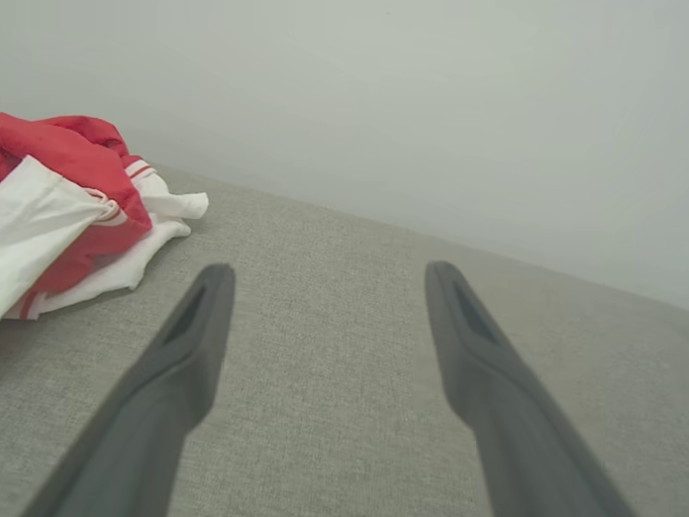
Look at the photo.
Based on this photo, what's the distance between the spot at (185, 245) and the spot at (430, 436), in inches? ~8.5 in
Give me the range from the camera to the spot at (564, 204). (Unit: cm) ~64.4 cm
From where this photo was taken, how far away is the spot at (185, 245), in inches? ~14.1 in
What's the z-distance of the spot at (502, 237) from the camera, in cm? ~67.7 cm
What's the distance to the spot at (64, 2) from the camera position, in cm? ~56.1 cm
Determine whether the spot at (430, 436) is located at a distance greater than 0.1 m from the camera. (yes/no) yes
